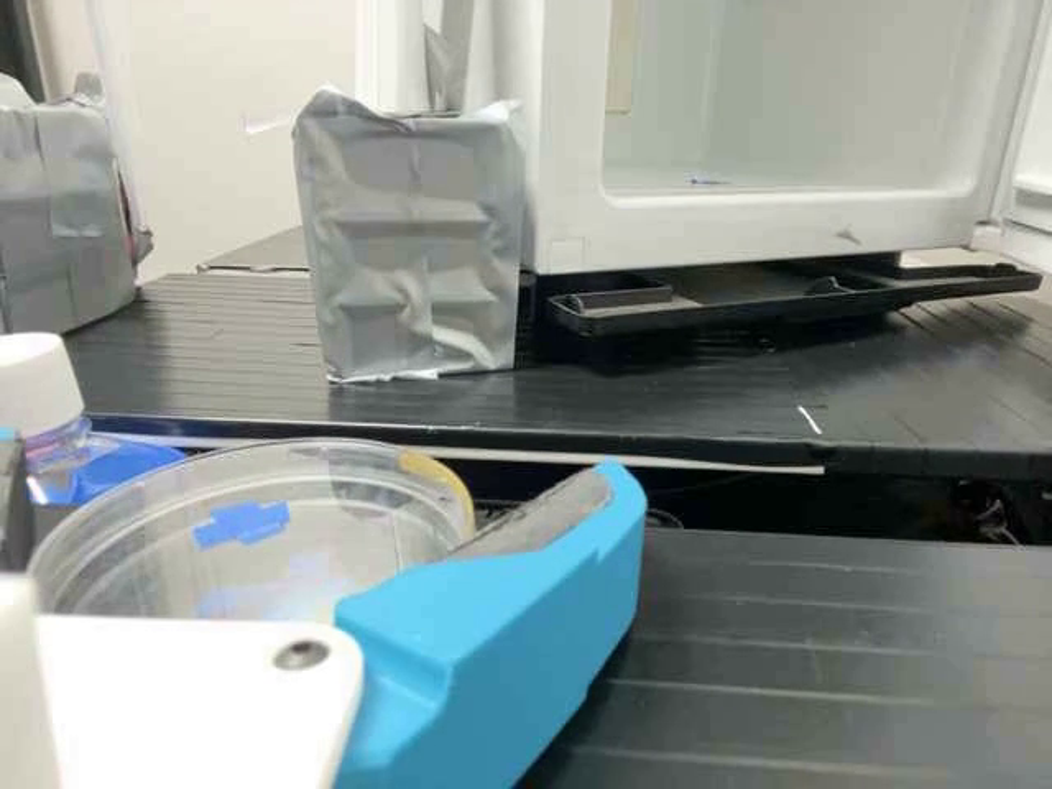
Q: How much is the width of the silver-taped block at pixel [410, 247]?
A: 9.2 centimetres
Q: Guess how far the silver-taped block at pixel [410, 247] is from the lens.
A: 31.1 centimetres
